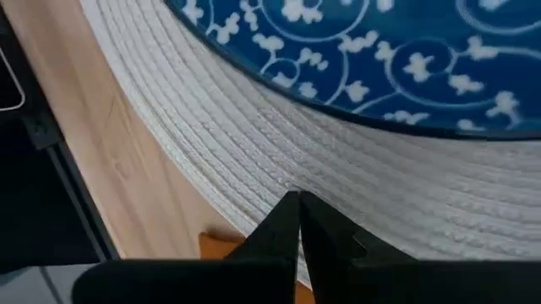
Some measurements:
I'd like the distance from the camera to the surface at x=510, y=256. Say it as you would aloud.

eight centimetres

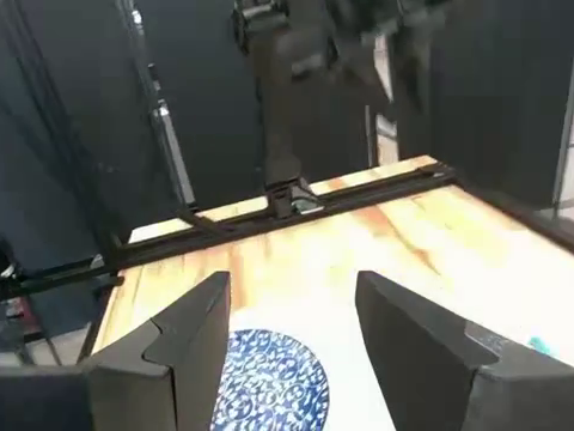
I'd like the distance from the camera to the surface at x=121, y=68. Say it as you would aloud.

one hundred thirty-four centimetres

